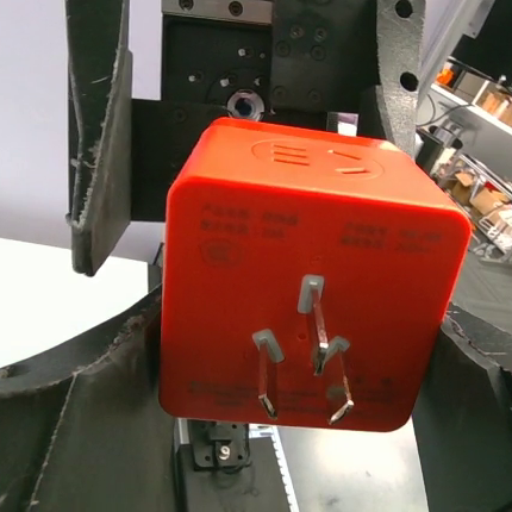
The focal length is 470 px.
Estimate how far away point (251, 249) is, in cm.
9.6
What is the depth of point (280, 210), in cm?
9.3
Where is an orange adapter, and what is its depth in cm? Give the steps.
Position in the image: (313, 255)
Endpoints: (164, 265), (454, 285)
Apparent size = √((454 − 164)² + (285 − 265)²) = 291 px
Physical size ≈ 6.2 cm
Depth = focal length × physical size / apparent size = 470 × 6.2 / 291 = 10.0 cm
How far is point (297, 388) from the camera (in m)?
0.11
